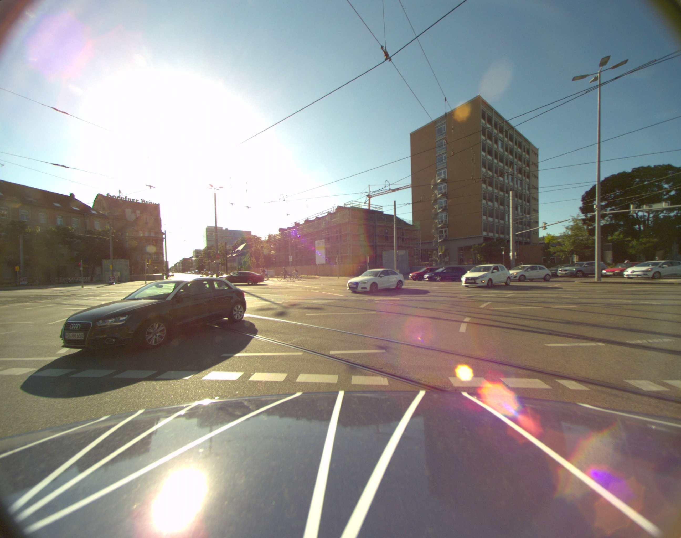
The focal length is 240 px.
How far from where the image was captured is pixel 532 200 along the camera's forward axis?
73.5 m

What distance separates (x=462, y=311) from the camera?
340 inches

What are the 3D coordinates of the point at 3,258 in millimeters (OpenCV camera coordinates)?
(-53540, -2039, 37854)

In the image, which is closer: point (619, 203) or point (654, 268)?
point (654, 268)

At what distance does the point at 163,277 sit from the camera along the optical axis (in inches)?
2288

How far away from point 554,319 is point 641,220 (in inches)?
2594

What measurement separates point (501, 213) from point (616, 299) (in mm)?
58812

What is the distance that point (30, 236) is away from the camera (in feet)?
122

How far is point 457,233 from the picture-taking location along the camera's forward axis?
56798 millimetres

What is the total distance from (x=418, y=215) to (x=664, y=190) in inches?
1671

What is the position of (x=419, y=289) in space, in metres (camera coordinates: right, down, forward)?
(5.48, 1.23, 16.75)

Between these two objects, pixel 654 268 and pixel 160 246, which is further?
pixel 160 246

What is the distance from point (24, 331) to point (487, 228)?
214ft

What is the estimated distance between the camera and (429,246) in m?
63.1

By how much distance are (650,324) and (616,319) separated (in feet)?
2.14

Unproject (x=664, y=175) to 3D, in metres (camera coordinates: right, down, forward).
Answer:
(60.55, -17.96, 44.91)

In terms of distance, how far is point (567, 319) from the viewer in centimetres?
692

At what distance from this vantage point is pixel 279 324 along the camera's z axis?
738cm

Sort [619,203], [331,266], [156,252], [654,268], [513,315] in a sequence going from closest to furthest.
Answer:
[513,315], [654,268], [331,266], [619,203], [156,252]

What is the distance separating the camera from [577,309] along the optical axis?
8.40 metres

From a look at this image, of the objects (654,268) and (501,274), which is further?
(654,268)

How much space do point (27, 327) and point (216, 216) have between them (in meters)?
30.6

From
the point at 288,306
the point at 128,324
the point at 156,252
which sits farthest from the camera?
the point at 156,252
